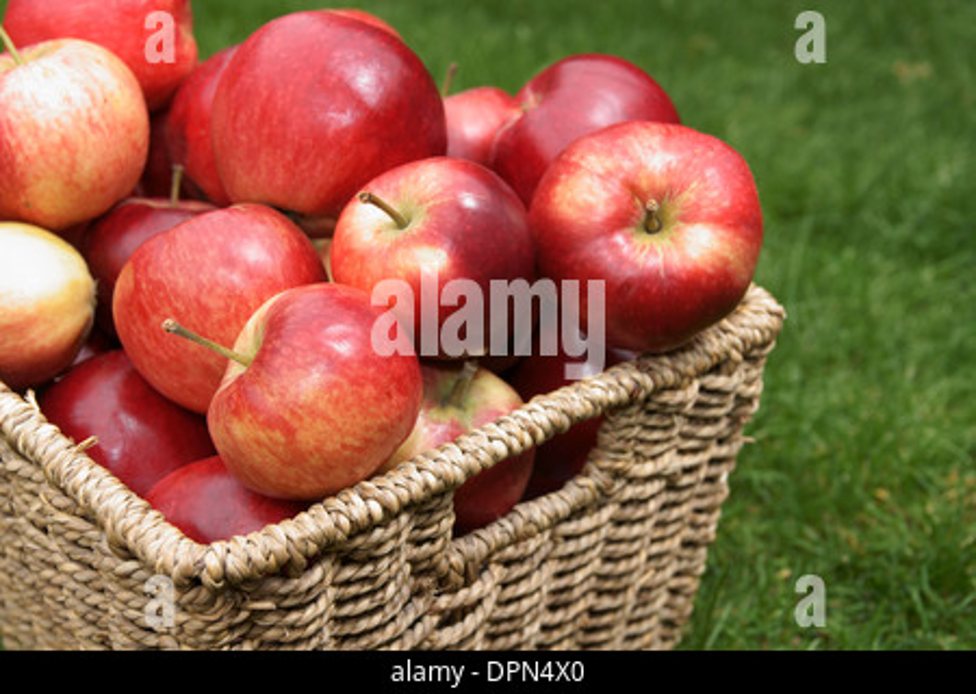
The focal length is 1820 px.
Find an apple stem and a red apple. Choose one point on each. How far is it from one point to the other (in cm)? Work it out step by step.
Apple stem: pixel (204, 341), depth ≈ 54.1 cm
Red apple: pixel (651, 228), depth ≈ 58.1 cm
Gap across the image ≈ 14.1 cm
Depth gap = 58.1 - 54.1 = 4.0 cm
Distance = sqrt(gap across the image^2 + depth gap^2) = sqrt(14.1^2 + 4.0^2) = 14.7 cm
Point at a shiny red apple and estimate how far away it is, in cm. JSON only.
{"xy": [322, 113], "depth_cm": 60.9}
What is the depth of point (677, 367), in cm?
59.7
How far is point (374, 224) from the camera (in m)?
0.577
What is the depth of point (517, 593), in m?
0.606
